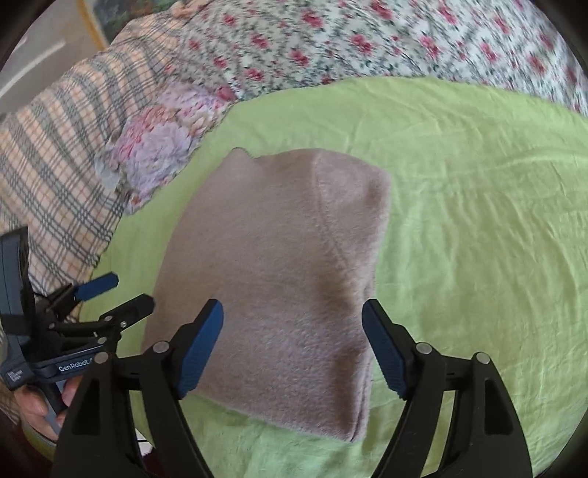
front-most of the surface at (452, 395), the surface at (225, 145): surface at (452, 395)
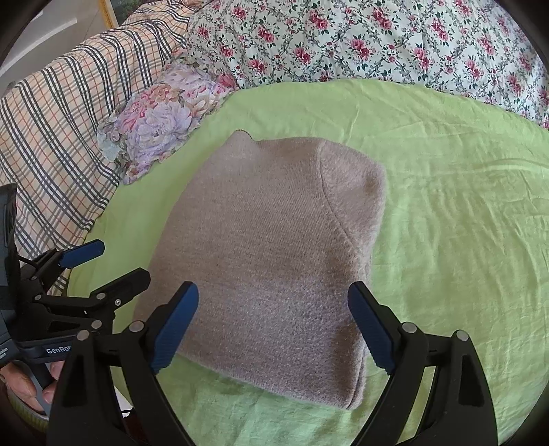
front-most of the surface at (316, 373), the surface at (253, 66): surface at (316, 373)
